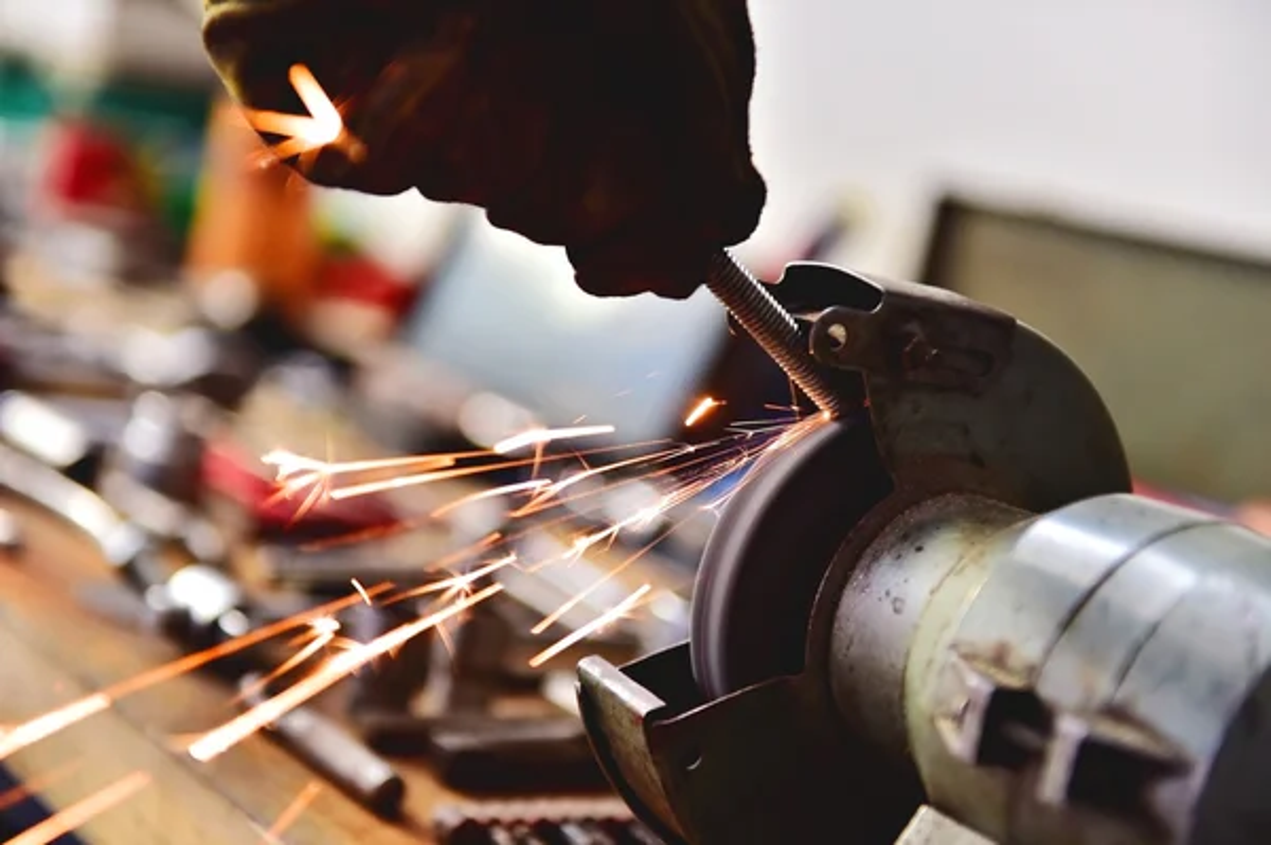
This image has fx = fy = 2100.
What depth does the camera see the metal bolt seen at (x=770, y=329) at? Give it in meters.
~0.657 meters
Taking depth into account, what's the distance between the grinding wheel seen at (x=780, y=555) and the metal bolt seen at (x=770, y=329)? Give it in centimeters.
~7.6 centimeters
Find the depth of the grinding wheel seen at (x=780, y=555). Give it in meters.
~0.679 meters
